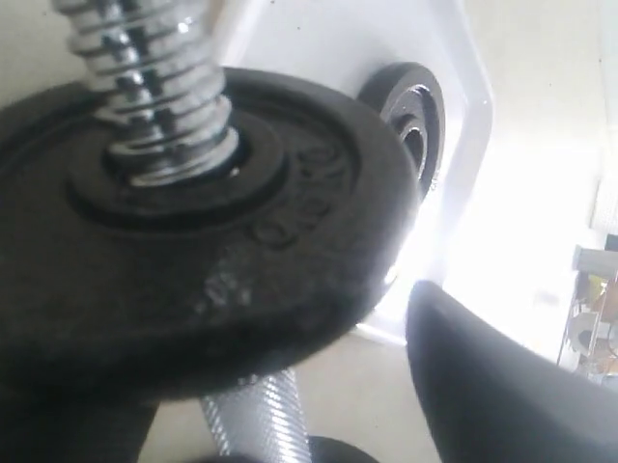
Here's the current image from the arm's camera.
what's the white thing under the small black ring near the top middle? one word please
tray
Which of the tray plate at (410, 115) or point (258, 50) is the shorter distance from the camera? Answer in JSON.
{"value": "point (258, 50)"}
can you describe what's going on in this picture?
a chrome dumbbell bar with a threaded end and a black weight plate on it is close to the camera. behind it there's a white tray with a smaller black ring-shaped piece on it, all on a pale surface. some blurry dark shapes show at the bottom, and there's some clutter at the right edge.
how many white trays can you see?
there's just one white tray.
